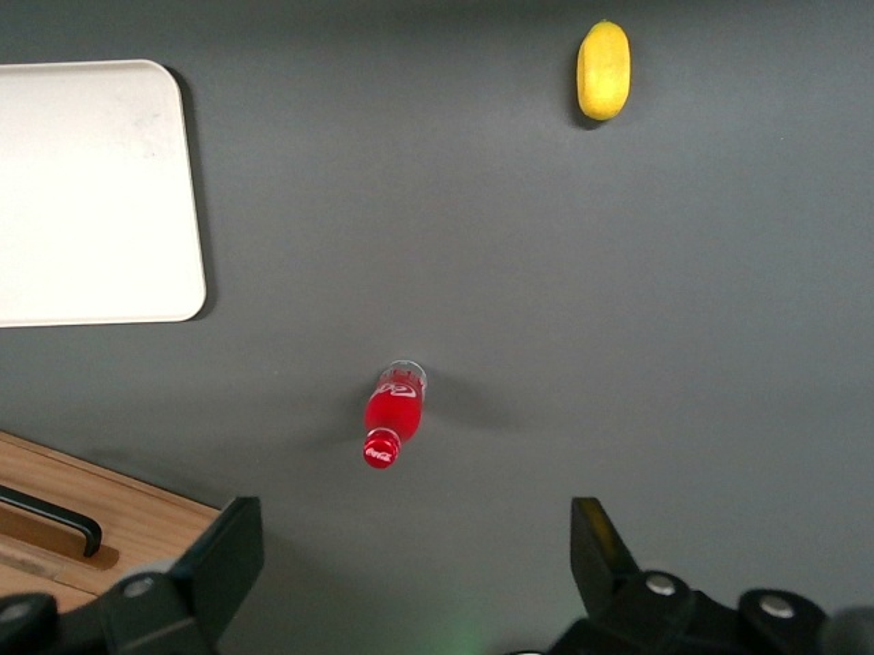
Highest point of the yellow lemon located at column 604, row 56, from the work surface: 4.8 centimeters
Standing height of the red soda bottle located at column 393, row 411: 18.8 centimeters
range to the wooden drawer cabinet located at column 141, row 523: 57.4 centimeters
